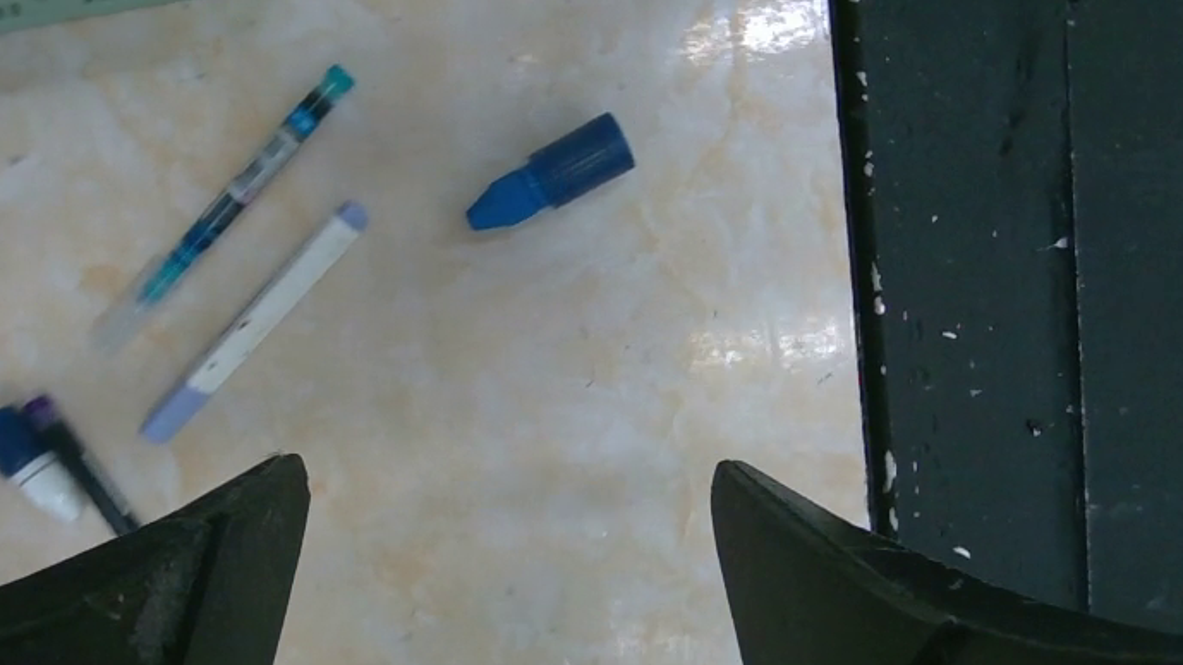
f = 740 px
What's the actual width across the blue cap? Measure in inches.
0.7 in

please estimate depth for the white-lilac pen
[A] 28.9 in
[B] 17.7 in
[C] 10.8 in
C

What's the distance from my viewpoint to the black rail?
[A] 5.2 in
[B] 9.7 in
B

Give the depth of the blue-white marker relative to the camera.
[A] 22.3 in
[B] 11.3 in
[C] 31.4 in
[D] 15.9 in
B

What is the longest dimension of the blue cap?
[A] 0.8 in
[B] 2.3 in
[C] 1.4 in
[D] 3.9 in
B

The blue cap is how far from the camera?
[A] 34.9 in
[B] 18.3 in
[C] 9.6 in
C

